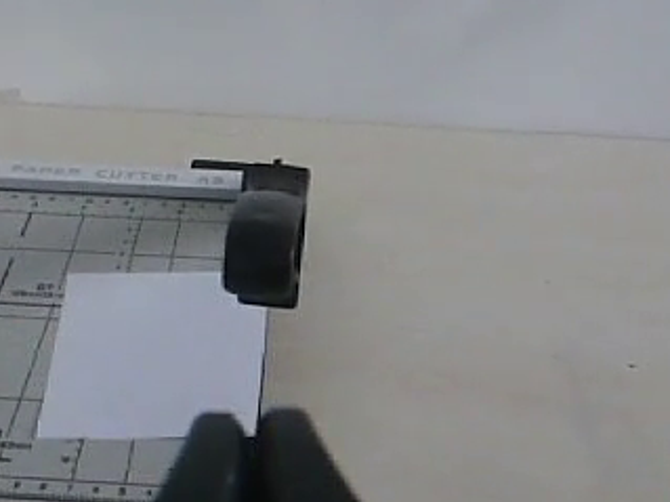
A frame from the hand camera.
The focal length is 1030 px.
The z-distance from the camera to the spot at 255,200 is 10.8 inches.
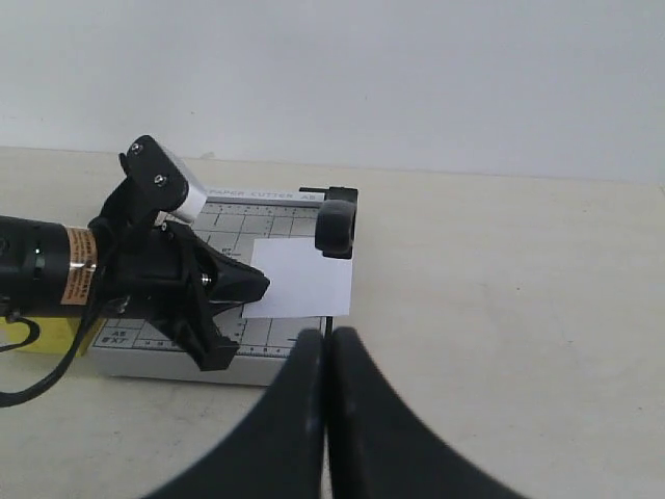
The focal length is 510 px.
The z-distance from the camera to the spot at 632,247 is 22.1 inches.
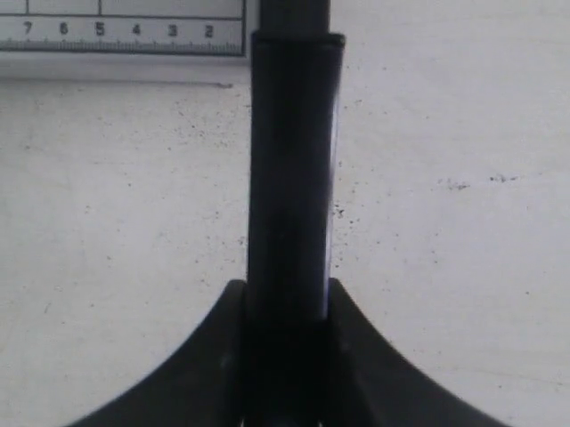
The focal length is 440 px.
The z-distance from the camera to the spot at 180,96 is 6.3 inches.
